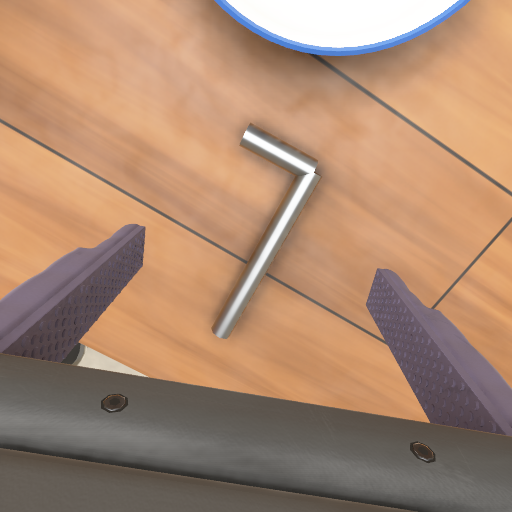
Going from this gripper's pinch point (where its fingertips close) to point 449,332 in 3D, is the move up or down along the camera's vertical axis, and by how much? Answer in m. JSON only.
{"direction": "down", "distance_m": 0.024}

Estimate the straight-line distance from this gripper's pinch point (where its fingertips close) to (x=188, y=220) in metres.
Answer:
0.084

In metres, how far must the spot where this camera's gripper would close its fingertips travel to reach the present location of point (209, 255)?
0.078

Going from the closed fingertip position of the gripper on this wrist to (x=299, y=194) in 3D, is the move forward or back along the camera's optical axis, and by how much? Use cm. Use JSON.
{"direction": "forward", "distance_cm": 3.5}

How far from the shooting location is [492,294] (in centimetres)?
28.1

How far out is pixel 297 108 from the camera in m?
0.240

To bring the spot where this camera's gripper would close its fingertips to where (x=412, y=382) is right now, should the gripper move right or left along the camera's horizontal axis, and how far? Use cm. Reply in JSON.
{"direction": "right", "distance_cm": 6.0}

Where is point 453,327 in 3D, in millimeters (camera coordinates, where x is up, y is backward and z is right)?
(-29, -150, 80)

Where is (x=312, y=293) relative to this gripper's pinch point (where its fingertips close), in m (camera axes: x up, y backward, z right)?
(-0.023, -0.077, 0.042)

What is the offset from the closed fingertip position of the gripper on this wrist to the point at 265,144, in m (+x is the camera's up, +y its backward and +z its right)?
(0.076, -0.025, 0.004)

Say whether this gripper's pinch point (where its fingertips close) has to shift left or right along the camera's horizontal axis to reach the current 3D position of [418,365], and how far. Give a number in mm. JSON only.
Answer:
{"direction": "right", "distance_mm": 62}

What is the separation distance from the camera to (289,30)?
19.5 centimetres

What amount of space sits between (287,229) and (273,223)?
10mm

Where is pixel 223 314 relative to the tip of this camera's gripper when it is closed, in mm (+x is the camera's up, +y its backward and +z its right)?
(-38, -70, -26)

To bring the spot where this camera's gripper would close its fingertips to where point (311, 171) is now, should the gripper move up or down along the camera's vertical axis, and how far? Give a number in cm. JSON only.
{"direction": "up", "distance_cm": 6.0}

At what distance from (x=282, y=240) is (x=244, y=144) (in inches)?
2.70

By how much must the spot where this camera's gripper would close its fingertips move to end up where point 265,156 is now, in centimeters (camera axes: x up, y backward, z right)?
(7.0, -2.9, 0.4)

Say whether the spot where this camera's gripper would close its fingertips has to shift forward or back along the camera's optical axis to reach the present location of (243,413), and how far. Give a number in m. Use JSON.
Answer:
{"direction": "back", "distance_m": 0.137}

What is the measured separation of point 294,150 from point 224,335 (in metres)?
0.145

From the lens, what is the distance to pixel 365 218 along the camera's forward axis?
0.264 m
